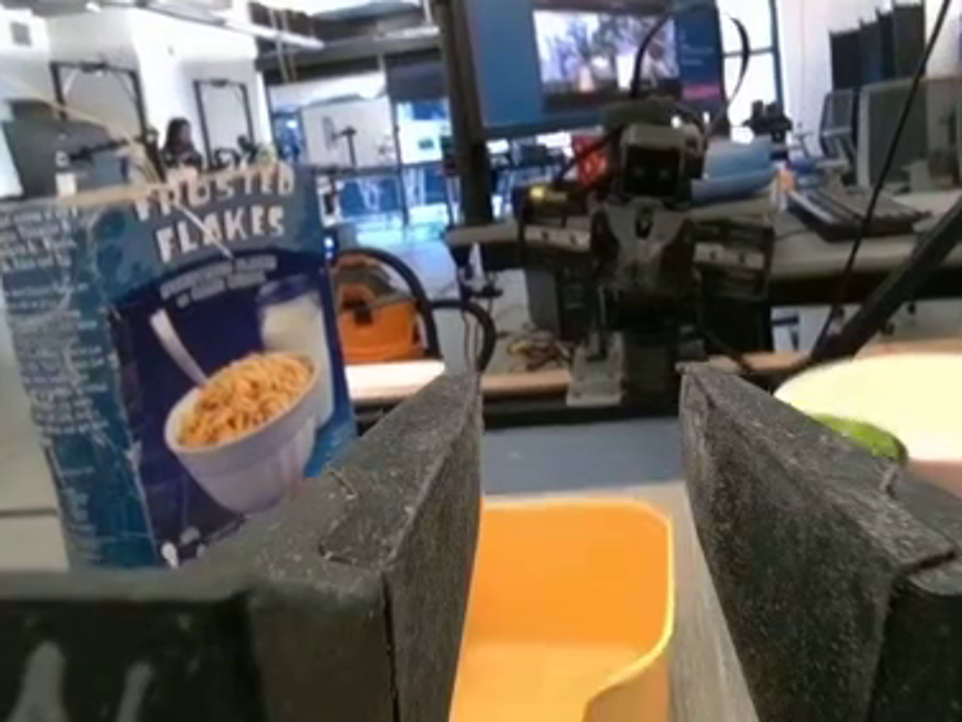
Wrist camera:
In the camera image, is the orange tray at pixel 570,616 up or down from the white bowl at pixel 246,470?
down
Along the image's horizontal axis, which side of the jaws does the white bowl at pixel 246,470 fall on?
left
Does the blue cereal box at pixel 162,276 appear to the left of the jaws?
yes
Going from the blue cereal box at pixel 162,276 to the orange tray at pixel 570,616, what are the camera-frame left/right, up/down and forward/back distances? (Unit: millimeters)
217 mm to the right, 174 mm down and 18 mm back
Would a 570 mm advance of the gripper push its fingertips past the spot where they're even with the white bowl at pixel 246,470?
yes
